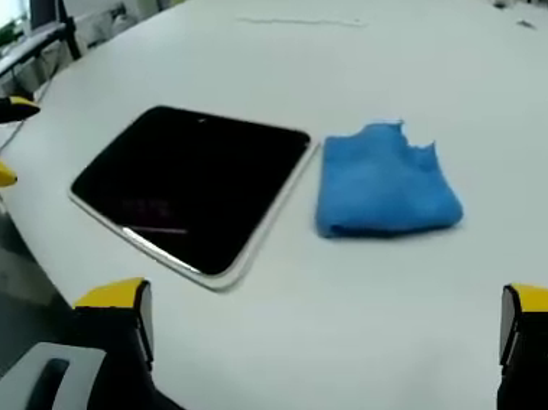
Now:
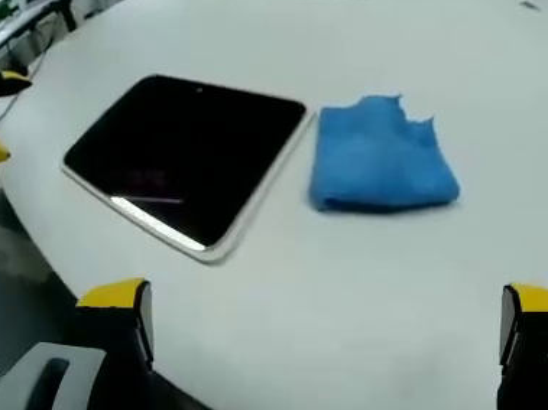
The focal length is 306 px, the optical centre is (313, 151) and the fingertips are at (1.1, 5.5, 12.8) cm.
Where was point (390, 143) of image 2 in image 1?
[393, 168]
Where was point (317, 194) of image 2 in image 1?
[323, 221]
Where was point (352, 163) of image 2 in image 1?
[356, 190]
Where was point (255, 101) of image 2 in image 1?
[258, 132]
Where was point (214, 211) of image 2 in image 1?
[221, 241]
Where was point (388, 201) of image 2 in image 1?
[391, 225]
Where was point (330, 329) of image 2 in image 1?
[336, 352]
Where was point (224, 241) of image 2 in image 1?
[232, 270]
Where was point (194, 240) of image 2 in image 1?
[201, 269]
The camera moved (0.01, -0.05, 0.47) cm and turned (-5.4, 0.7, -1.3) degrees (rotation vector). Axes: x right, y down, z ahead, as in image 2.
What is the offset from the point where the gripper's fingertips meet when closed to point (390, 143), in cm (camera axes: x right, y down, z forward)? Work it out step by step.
In image 1: (393, 168)
Lens distortion: small
Corrected for the turn = (393, 168) rotated by (5.4, -0.7, 1.3) degrees = (389, 141)
Shift in y = 141 − 143 = -2 px, too small to triangulate
Depth ≈ 21.3 cm
Right of the camera = (x − centre x) × depth / focal length = (390 − 313) × 21.3 / 306 = 5.4 cm
Down from the camera = (y − centre y) × depth / focal length = (143 − 151) × 21.3 / 306 = -0.6 cm
Offset = (right, down, depth) − fingertips = (5.4, -0.6, 21.3) − (1.1, 5.5, 12.8) = (4.3, -6.1, 8.5) cm
Between the fingers? no
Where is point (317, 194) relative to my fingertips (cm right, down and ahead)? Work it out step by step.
In image 1: (323, 221)
Lens distortion: small
Corrected for the turn = (323, 221) rotated by (5.4, -0.7, 1.3) degrees = (318, 191)
Shift in y = 191 − 194 = -3 px, too small to triangulate
Depth ≈ 19.7 cm
Right of the camera = (x − centre x) × depth / focal length = (317 − 313) × 19.7 / 306 = 0.3 cm
Down from the camera = (y − centre y) × depth / focal length = (194 − 151) × 19.7 / 306 = 2.8 cm
Offset = (right, down, depth) − fingertips = (0.3, 2.8, 19.7) − (1.1, 5.5, 12.8) = (-0.8, -2.7, 6.9) cm
Between the fingers? no
